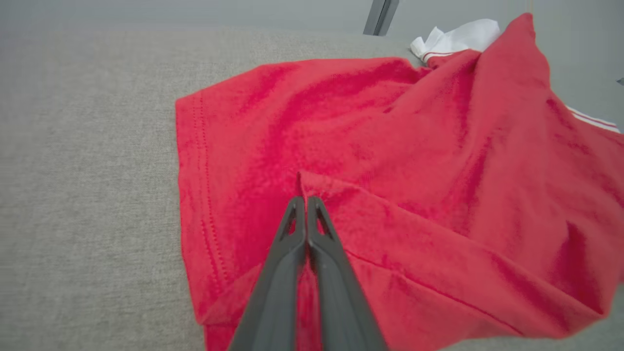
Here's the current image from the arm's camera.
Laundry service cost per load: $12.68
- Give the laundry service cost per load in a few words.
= $12.68 per load
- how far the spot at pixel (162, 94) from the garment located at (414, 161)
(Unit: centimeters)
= 19.3
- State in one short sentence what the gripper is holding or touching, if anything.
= The gripper is pinching a piece of red fabric.
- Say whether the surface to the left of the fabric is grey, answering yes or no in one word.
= Yes
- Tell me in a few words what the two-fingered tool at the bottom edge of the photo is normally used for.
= Gripping and moving objects
